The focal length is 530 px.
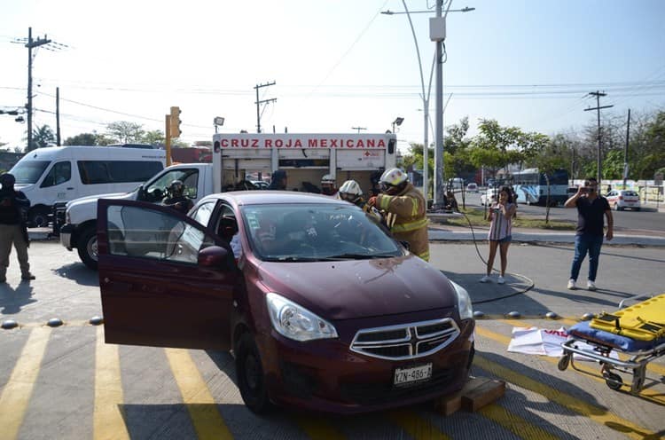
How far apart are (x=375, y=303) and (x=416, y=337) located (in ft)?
1.12

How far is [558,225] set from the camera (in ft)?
61.4

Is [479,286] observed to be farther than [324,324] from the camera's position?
Yes

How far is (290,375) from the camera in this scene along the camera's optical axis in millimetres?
3436

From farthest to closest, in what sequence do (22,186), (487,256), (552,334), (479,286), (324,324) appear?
(22,186), (487,256), (479,286), (552,334), (324,324)

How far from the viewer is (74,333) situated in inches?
239

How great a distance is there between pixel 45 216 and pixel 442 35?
15959 mm

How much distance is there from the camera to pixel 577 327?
14.1ft

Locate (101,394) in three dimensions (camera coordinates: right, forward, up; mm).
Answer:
(-1894, 4379, -1429)

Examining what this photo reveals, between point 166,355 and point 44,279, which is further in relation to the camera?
point 44,279

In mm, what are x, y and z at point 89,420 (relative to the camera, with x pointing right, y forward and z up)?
(-1779, 3902, -1468)

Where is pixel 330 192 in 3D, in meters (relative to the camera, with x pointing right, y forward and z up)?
(-0.04, 8.70, 0.44)

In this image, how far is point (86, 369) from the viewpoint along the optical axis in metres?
4.96

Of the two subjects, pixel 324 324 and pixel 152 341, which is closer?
pixel 324 324

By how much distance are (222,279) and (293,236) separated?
2.41 ft

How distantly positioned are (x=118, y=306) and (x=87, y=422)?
2.82ft

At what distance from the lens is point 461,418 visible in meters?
3.90

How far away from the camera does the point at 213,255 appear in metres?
4.07

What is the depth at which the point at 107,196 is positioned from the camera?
10.6 meters

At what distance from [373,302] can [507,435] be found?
1306 millimetres

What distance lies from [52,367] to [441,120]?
18721mm

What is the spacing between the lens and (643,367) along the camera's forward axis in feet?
12.9

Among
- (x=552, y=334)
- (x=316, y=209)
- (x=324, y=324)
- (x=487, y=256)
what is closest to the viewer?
(x=324, y=324)
